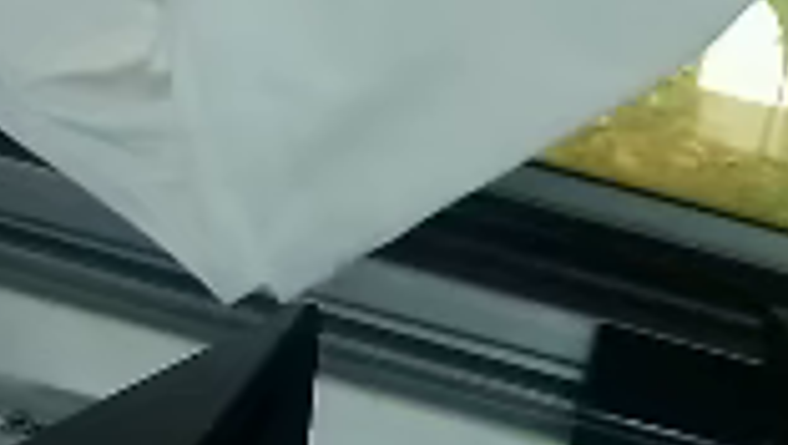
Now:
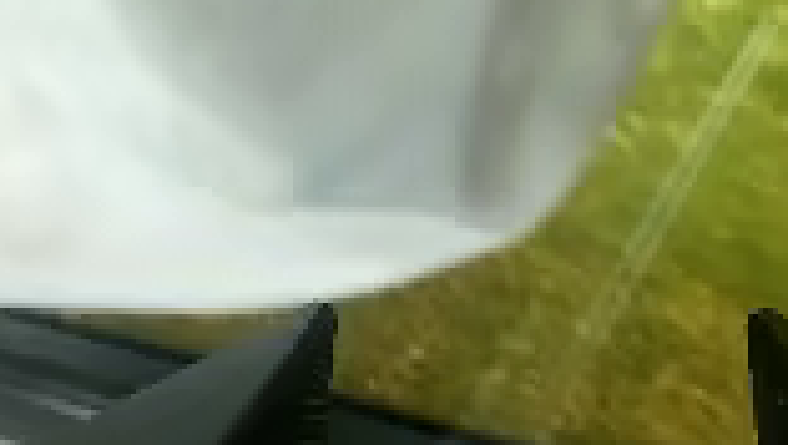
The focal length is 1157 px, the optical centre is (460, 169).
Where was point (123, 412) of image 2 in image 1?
on the gripper
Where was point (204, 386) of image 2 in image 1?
on the gripper
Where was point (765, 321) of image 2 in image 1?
on the gripper
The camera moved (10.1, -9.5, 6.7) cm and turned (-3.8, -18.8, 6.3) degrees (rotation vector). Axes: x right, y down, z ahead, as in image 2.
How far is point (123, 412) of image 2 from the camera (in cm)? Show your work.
In image 1: it moves with the camera, so can't triangulate
Depth by eye ≈ 12.3 cm
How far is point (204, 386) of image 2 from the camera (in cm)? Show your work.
In image 1: it moves with the camera, so can't triangulate
Depth by eye ≈ 13.2 cm
